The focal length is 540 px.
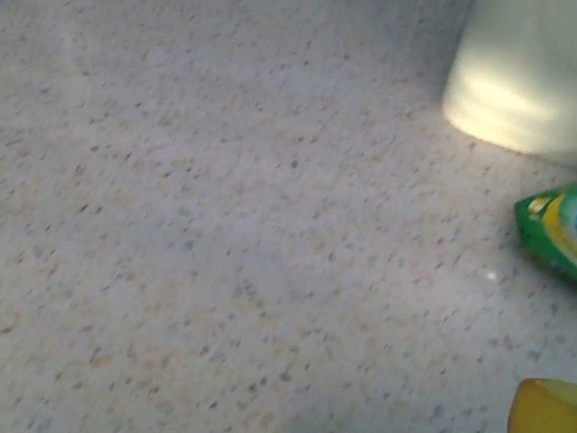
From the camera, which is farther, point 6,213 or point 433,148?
point 433,148

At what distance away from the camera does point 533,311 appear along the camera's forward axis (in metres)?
0.221

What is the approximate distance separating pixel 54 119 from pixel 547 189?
25.0 cm

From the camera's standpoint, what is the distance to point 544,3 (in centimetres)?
23.3

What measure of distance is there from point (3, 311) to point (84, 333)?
3.4cm

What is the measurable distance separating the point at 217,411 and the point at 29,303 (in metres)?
0.084

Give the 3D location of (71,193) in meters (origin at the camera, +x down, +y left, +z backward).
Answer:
(-0.010, 0.100, -0.237)

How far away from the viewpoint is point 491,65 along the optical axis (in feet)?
0.863

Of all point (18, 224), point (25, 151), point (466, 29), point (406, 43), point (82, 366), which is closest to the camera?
point (82, 366)

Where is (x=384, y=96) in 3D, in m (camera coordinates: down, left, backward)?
(-0.068, -0.054, -0.309)

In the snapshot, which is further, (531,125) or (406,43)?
(406,43)

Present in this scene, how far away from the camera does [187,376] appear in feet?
0.612

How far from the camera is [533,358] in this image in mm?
207

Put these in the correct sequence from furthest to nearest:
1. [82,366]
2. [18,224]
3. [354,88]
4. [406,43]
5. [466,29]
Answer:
[406,43]
[354,88]
[466,29]
[18,224]
[82,366]

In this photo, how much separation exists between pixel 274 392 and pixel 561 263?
0.406ft

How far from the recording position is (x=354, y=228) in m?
0.241

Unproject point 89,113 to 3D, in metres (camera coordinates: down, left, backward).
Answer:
(-0.056, 0.106, -0.276)

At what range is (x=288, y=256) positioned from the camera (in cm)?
22.6

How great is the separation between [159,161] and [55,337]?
0.331ft

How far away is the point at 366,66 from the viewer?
0.328 m

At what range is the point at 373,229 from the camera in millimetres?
241

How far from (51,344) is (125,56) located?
19.2cm

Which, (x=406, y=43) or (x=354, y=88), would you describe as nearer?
(x=354, y=88)
